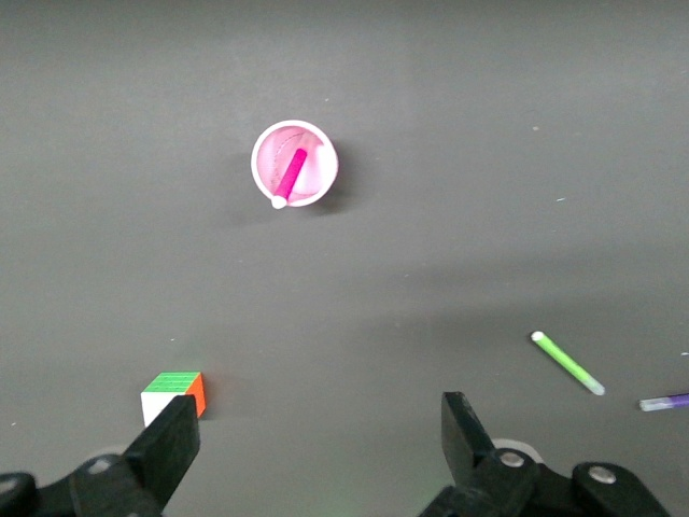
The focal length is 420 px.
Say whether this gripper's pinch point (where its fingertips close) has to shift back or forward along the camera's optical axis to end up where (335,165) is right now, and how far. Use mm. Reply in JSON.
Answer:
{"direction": "forward", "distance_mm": 283}

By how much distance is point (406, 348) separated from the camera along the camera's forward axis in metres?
0.588

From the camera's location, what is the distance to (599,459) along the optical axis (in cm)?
61.3

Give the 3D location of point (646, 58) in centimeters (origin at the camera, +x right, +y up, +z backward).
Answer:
(35.8, 24.5, -49.6)

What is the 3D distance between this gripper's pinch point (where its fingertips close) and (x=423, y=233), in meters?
0.415

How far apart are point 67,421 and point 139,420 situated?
11.4 centimetres

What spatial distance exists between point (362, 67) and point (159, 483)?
0.499m

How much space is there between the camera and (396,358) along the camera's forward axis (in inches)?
23.27

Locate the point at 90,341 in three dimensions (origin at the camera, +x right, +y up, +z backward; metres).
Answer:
(-0.375, -0.115, -0.604)

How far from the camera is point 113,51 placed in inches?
20.33

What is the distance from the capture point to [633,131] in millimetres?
514

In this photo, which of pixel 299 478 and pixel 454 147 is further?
pixel 299 478

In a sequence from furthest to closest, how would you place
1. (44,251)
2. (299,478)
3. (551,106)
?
1. (299,478)
2. (44,251)
3. (551,106)

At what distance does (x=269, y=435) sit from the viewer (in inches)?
24.69

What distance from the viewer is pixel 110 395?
24.50 inches

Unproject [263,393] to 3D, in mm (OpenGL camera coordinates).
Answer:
(-124, -192, -612)

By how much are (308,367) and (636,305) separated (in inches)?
18.11

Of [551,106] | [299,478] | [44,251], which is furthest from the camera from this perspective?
[299,478]

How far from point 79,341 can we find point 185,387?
183 mm

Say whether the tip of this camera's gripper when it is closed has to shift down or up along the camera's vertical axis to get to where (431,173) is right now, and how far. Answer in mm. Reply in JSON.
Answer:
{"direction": "up", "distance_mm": 176}

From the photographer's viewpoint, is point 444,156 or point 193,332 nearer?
point 444,156

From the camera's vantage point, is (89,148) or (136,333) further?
(136,333)

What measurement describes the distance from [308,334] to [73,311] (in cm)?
34.0

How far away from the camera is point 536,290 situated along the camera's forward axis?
56.2cm

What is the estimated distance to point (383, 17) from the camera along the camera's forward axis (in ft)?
1.630

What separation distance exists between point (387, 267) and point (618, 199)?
0.310 meters

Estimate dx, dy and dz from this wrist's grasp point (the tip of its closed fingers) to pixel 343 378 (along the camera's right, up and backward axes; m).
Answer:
(0.005, -0.104, -0.437)
